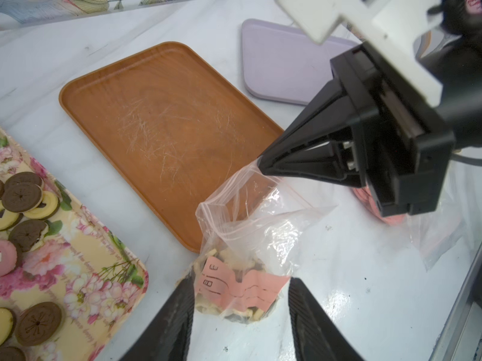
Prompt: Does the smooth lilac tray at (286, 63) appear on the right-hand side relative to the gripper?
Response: yes

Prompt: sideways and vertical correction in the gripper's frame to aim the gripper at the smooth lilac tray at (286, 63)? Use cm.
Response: It's 9.2cm to the right and 9.3cm up in the gripper's frame.

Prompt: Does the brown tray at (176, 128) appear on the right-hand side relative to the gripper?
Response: no

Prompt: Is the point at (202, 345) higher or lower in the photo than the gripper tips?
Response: The point at (202, 345) is lower in the photo.

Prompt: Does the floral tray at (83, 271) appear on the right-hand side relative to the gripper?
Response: no

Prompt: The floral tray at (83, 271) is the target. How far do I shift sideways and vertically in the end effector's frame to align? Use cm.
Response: The alignment correction needed for the floral tray at (83, 271) in the end effector's frame is 16.2cm to the left and 8.7cm down.

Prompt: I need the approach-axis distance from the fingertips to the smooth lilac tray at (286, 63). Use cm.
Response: 41.3cm along the approach axis.

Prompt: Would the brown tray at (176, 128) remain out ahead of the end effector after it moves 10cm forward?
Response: yes

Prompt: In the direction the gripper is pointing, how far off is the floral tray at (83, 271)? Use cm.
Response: 8.1cm ahead.

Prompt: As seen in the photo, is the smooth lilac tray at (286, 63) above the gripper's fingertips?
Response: Yes.

